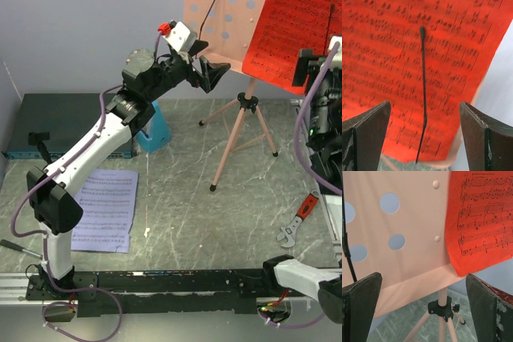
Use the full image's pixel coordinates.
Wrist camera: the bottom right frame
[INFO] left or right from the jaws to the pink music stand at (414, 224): left
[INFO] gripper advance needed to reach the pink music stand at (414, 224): 56mm
